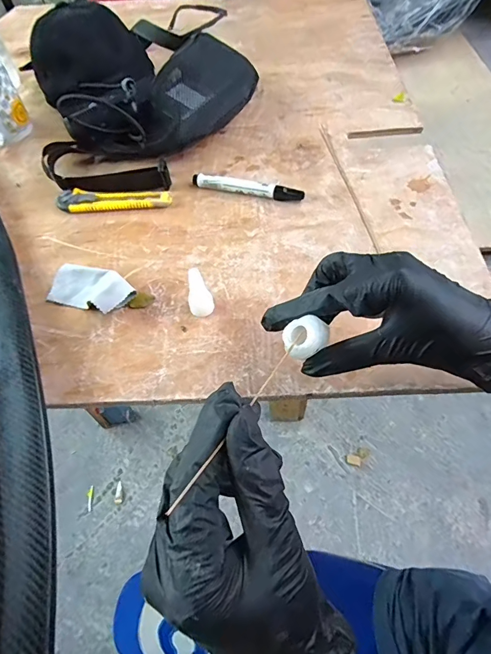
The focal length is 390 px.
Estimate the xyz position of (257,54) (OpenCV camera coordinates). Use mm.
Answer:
(22, -501, 723)

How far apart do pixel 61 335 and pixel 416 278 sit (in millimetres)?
332

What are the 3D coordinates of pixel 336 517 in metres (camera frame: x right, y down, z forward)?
(0.226, 0.473, 0.976)

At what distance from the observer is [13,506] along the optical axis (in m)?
0.283

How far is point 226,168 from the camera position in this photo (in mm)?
537

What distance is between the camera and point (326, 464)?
1.046 m

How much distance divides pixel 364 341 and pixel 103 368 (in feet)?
0.795

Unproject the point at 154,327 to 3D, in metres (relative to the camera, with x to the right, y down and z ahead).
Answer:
(-0.091, 0.001, 0.397)

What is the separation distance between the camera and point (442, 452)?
40.84 inches

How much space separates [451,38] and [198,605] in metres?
2.898

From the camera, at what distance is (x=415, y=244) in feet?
1.455

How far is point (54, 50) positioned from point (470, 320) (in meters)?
0.664

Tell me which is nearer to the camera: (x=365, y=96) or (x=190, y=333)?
(x=190, y=333)

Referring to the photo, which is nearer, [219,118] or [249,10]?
[219,118]

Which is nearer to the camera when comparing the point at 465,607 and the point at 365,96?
the point at 465,607

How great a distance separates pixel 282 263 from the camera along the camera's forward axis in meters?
0.436

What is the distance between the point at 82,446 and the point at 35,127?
2.628 feet

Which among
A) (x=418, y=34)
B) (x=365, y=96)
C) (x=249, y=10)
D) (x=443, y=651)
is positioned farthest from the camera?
(x=418, y=34)

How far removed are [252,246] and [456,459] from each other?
2.961 ft

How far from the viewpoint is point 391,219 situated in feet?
1.532

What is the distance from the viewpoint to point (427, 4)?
2.070m

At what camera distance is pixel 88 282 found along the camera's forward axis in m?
0.421

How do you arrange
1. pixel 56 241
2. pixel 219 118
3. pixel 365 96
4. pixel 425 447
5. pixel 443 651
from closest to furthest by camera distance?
pixel 443 651 → pixel 56 241 → pixel 219 118 → pixel 365 96 → pixel 425 447
